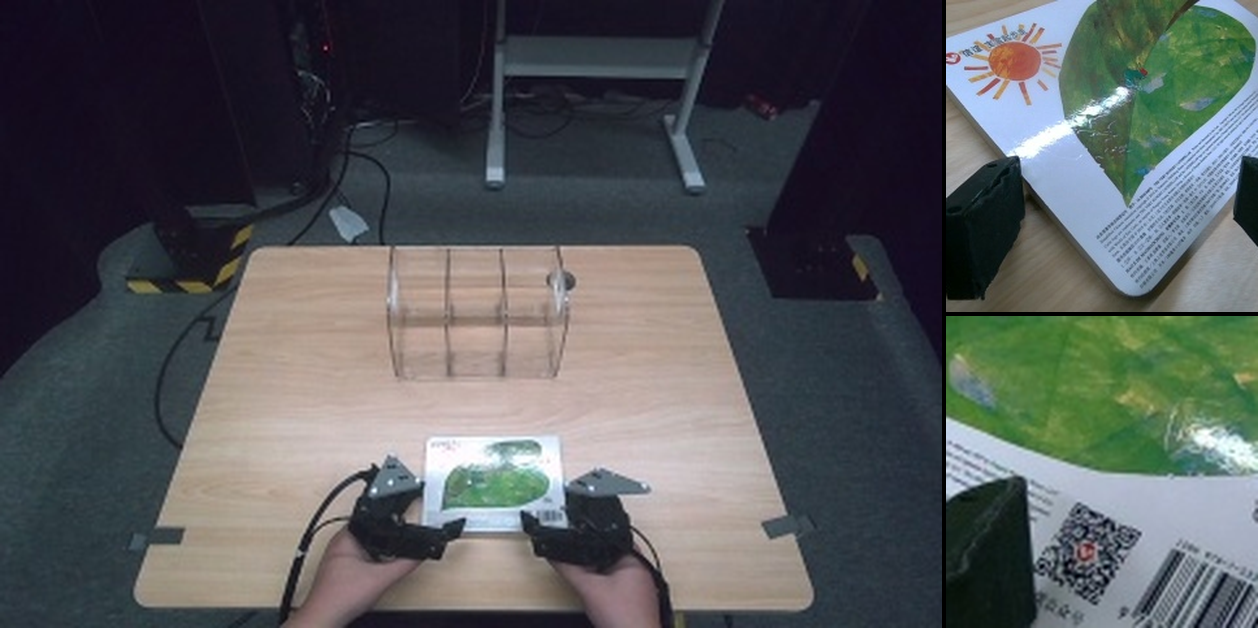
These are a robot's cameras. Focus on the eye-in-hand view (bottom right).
The distance between the lens and the book seen at (1151, 372) is 0.113 meters.
The distance separating the spot at (1046, 445) and the book seen at (1151, 372) is roughly 0.023 meters.
The direct distance between the spot at (1198, 410) and the spot at (1134, 457) works out to 0.013 meters.
Seen from the camera, the spot at (1055, 617) lies at a depth of 0.098 meters.
